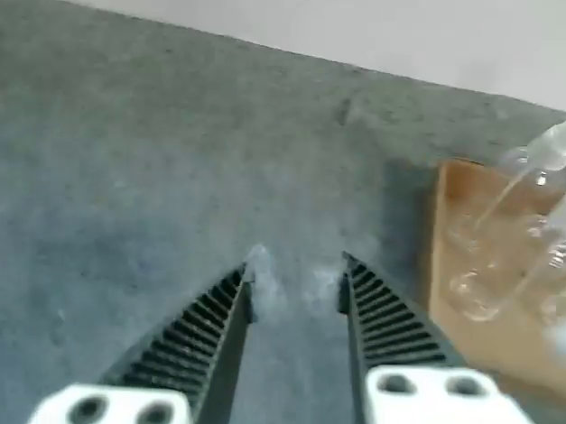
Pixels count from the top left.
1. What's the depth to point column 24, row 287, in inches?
11.3 in
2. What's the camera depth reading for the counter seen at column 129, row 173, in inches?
13.6 in
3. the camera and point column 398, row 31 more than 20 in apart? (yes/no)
No
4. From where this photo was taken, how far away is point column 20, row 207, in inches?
12.6 in
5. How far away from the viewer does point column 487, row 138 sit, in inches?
15.4 in
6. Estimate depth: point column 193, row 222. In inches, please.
12.7 in
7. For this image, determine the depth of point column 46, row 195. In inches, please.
12.9 in
